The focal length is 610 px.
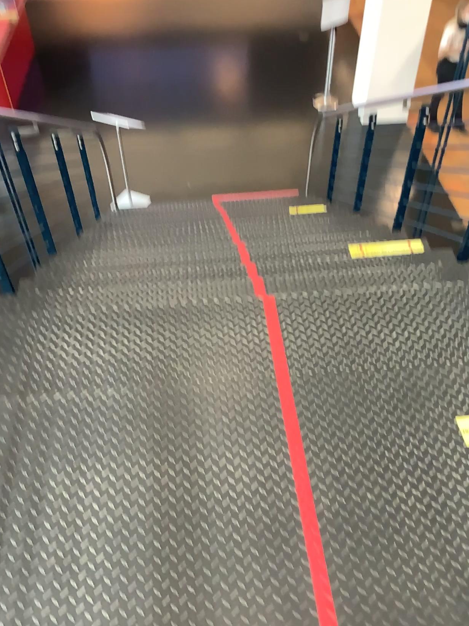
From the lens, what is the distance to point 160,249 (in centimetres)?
361

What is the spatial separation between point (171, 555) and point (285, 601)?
331 mm

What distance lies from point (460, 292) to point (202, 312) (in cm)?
102

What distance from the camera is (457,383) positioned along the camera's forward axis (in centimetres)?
207

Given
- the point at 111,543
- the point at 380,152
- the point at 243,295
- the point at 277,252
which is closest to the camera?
the point at 111,543

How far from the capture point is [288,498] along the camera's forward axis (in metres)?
1.80

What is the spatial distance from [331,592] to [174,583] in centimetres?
42

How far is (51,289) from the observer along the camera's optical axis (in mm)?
2730

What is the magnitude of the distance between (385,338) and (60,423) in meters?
1.18

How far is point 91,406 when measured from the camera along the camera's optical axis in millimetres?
2024

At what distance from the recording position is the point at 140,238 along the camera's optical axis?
402 cm

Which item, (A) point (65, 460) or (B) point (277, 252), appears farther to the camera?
(B) point (277, 252)

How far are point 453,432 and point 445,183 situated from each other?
5.48ft

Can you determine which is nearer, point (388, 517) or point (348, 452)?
point (388, 517)

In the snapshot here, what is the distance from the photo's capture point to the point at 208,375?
2.11 metres

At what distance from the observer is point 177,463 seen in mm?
1876

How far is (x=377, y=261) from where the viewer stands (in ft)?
9.45

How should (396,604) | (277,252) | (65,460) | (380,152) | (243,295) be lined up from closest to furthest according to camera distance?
(396,604) → (65,460) → (243,295) → (277,252) → (380,152)

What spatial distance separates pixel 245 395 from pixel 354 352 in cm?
43

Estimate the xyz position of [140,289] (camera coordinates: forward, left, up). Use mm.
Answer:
(2689, 419, 104)

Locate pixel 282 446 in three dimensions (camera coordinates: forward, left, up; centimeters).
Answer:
(190, -15, -42)

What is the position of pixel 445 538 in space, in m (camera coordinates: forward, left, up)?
(1.71, -0.59, -0.63)

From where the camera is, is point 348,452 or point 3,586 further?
point 348,452
